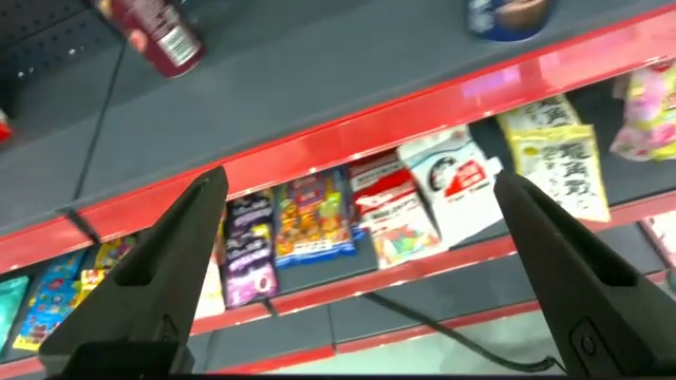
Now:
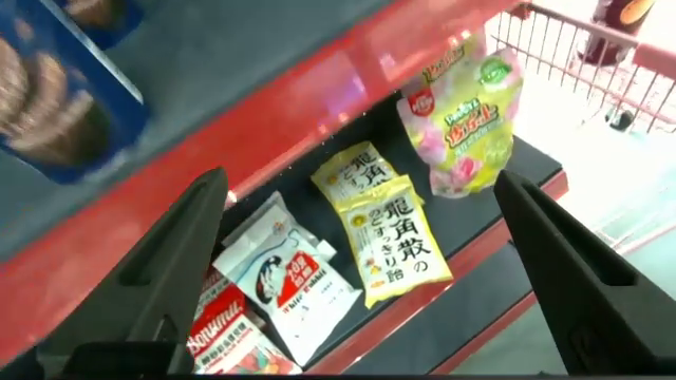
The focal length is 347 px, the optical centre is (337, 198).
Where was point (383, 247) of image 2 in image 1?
[550, 179]
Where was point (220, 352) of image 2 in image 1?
[387, 214]
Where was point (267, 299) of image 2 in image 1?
[436, 188]
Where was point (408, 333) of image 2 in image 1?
[506, 267]
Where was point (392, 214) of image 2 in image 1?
[565, 155]
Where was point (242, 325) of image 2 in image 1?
[412, 200]
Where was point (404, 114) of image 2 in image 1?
hidden
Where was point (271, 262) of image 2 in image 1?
[446, 161]
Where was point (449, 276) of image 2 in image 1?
[607, 219]
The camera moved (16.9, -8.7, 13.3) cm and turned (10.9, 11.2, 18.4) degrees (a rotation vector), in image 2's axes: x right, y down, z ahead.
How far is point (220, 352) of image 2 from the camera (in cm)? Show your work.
Match in image 1: (387, 214)
Lens distortion: small
Corrected for the turn = (387, 214) rotated by (-10.9, -11.2, -18.4) degrees = (333, 274)
Shift in x = 333 - 220 = 113 px
Pixels from centre = 333 - 337 = -4 px
Depth = (focal length * move right - pixels from centre * move ahead) / shift = (347 * 16.9 - (-4) * 13.3) / 113 = (5864.3 - (-53.2)) / 113 = 5917.5 / 113 = 52.4 cm
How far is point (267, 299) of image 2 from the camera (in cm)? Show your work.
Match in image 1: (436, 188)
Lens distortion: small
Corrected for the turn = (436, 188) rotated by (-10.9, -11.2, -18.4) degrees = (369, 233)
Shift in x = 369 - 267 = 102 px
Pixels from centre = 369 - 337 = 32 px
Depth = (focal length * move right - pixels from centre * move ahead) / shift = (347 * 16.9 - 32 * 13.3) / 102 = (5864.3 - 425.6) / 102 = 5438.7 / 102 = 53.3 cm
